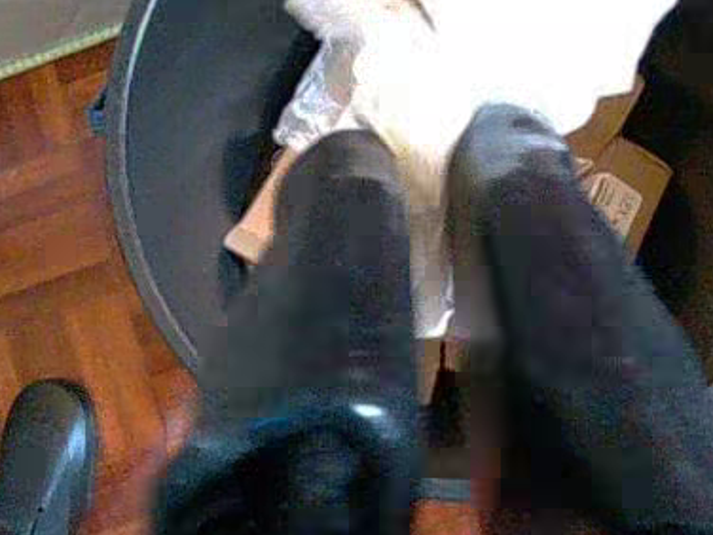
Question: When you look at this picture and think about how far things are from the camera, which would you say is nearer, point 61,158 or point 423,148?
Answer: point 423,148

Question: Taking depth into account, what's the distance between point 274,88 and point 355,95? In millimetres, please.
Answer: about 316 millimeters

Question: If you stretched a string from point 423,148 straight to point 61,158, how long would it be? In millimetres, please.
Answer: about 600 millimeters

